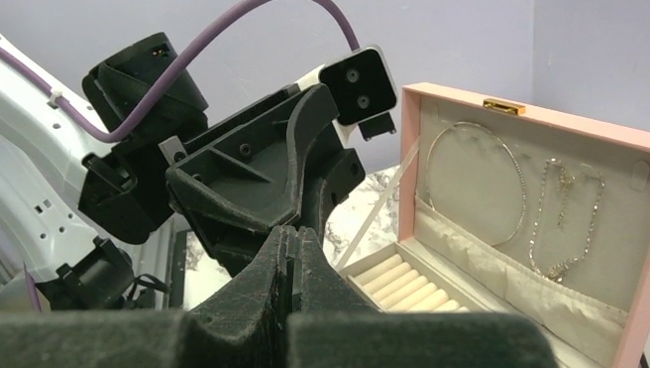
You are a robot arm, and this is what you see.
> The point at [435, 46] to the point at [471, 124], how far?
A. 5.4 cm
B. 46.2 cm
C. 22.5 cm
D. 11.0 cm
B
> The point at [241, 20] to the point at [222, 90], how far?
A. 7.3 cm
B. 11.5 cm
B
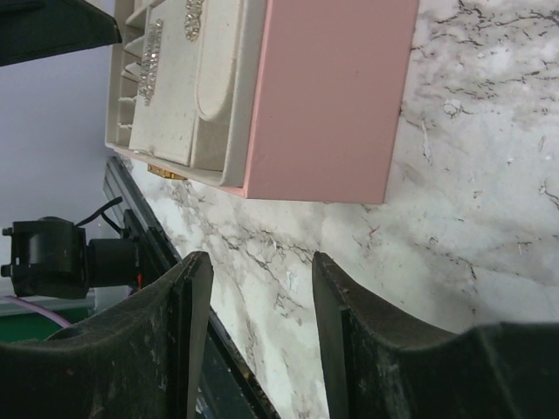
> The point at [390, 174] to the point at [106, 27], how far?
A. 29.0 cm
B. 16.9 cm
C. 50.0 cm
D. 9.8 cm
B
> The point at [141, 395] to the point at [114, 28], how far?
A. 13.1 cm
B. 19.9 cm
B
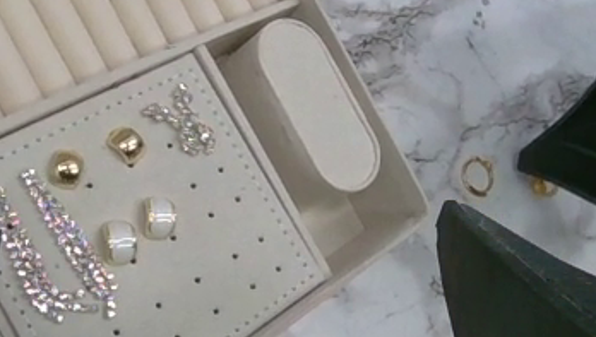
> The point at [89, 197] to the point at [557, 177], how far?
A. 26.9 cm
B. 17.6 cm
A
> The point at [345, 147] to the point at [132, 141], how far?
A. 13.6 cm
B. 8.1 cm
B
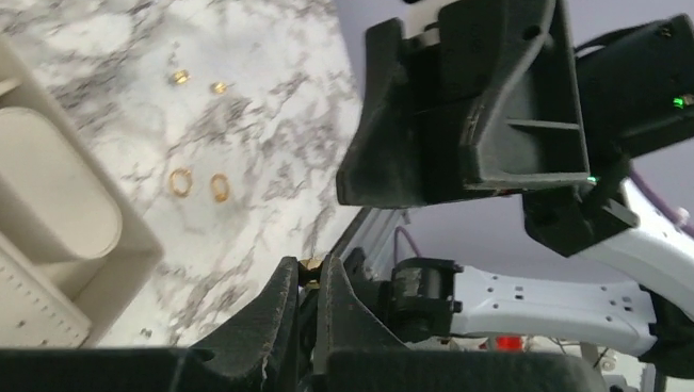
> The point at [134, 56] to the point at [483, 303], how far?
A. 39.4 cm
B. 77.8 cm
A
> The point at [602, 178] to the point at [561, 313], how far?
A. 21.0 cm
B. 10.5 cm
A
